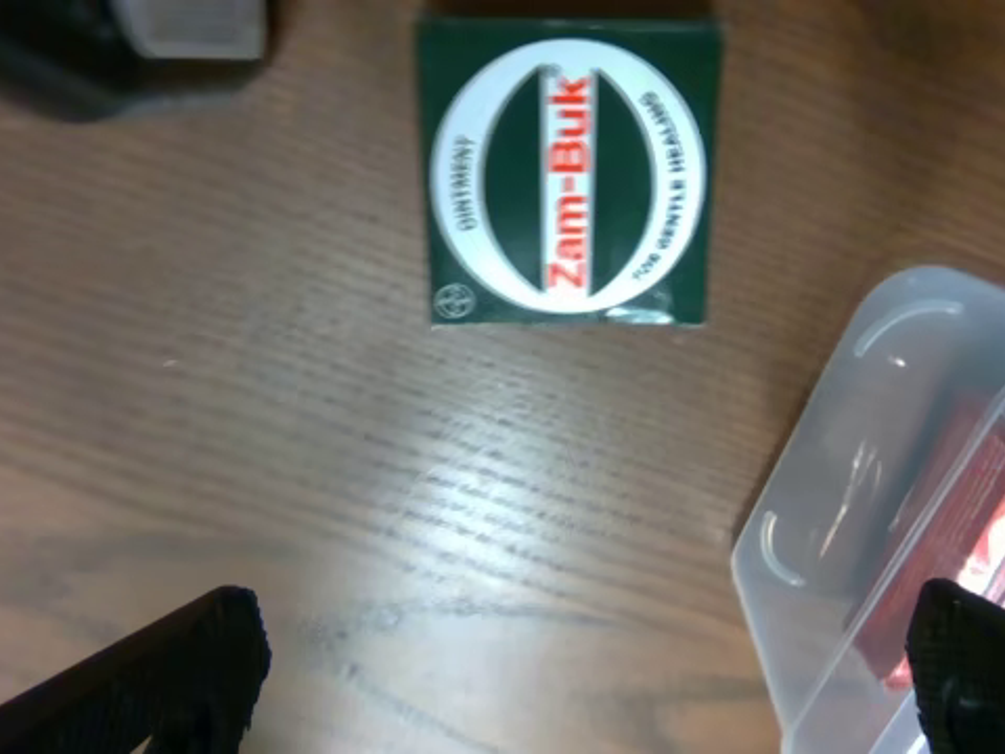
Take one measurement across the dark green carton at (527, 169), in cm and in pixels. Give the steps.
Actual span ~ 5.8 cm
Opposite edges: (426, 169), (712, 169)
Apparent span = 712 - 426 = 286 px
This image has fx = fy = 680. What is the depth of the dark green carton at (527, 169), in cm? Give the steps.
Distance from the camera = focal length * actual span / apparent span = 680 * 5.8 / 286 = 13.8 cm
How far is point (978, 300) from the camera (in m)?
0.181
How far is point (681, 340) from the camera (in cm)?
18.4
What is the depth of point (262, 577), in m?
0.208
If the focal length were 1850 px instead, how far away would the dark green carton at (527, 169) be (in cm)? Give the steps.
Distance from the camera = focal length * actual span / apparent span = 1850 * 5.8 / 286 = 37.5 cm
